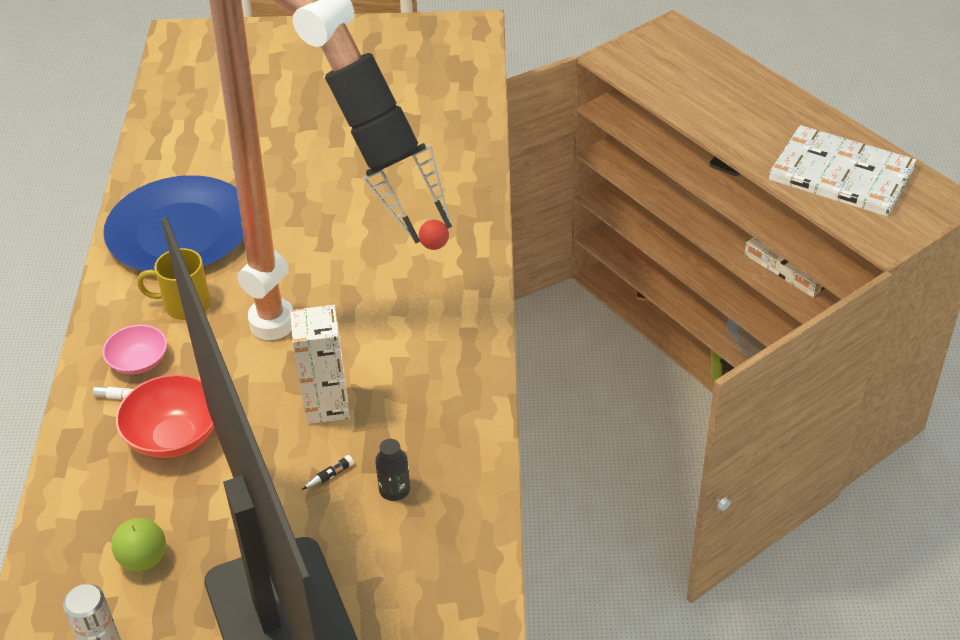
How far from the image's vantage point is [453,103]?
9.286 ft

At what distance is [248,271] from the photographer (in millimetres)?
2286

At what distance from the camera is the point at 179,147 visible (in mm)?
2756

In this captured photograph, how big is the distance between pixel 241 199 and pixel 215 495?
449 mm

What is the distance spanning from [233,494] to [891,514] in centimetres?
175.3

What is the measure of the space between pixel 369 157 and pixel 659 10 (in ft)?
8.866

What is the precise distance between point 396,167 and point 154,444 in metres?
0.755

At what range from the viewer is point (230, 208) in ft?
8.556

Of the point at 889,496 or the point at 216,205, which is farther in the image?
the point at 889,496

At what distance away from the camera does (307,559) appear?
2.058 meters

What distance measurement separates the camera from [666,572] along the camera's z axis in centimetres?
298.7

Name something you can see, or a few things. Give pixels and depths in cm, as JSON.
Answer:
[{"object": "bowl", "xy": [165, 416], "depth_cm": 226.5}, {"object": "marker", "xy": [330, 471], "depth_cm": 216.4}]

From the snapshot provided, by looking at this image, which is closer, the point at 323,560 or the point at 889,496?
the point at 323,560

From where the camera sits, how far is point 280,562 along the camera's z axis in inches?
65.72

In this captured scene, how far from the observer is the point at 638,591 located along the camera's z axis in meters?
2.956

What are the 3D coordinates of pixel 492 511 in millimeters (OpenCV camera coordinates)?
(18, 283, 2122)

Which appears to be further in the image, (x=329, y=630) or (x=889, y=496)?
(x=889, y=496)

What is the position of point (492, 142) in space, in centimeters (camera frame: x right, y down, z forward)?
(2.4, -33.8, 274.0)
